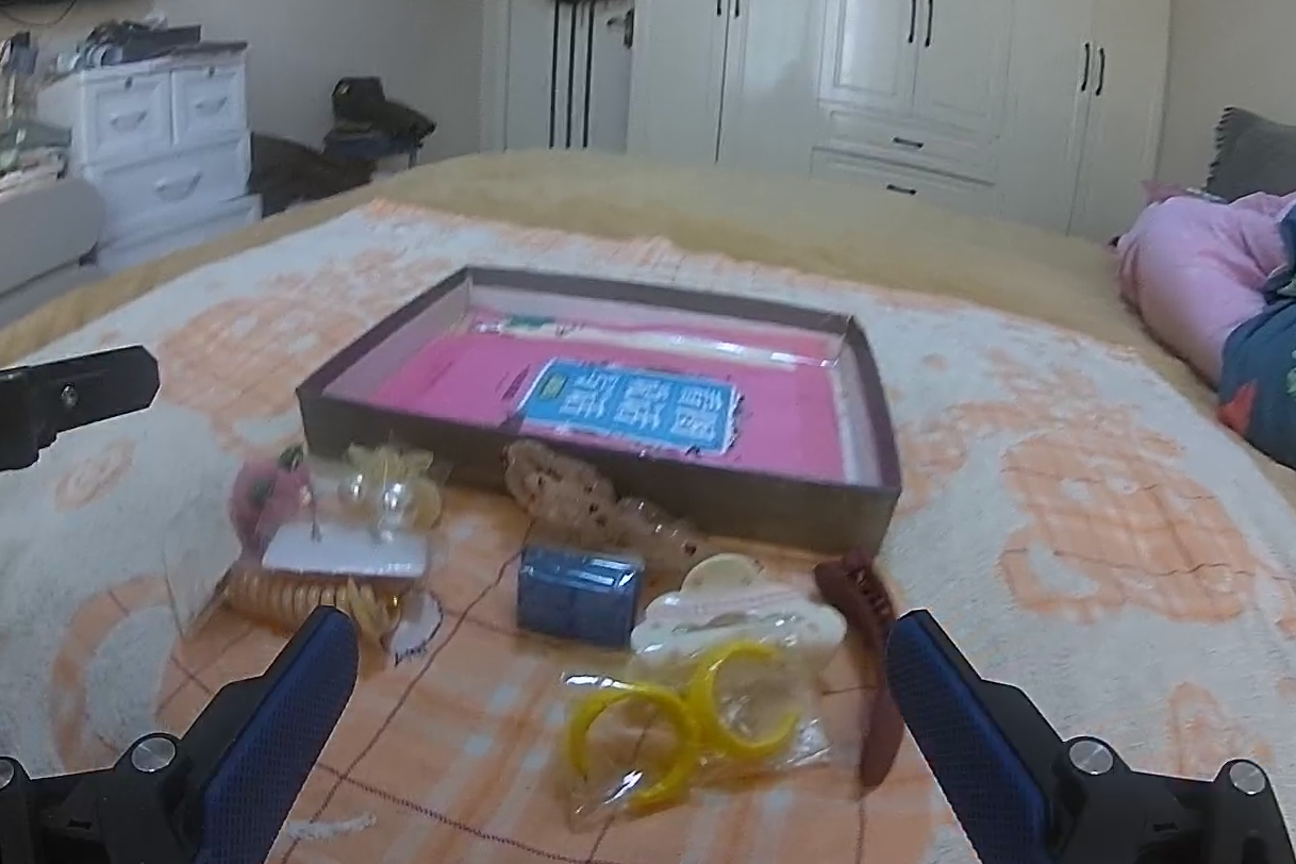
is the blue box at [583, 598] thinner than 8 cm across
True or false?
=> true
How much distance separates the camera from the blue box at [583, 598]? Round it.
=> 22 cm
